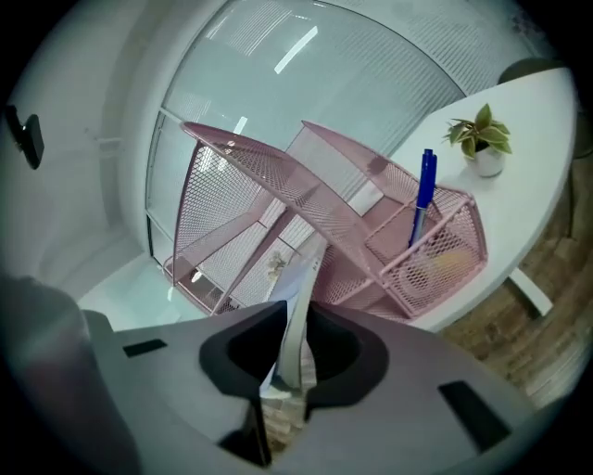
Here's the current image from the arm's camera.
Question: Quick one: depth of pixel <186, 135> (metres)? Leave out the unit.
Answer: 0.642

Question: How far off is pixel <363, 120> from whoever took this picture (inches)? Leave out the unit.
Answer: 17.8

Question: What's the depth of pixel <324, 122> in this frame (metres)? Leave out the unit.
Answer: 0.496

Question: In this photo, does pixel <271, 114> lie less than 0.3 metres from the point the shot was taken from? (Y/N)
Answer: N

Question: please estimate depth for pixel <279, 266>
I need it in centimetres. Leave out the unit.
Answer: 74.4

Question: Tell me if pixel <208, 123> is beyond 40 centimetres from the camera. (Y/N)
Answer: Y

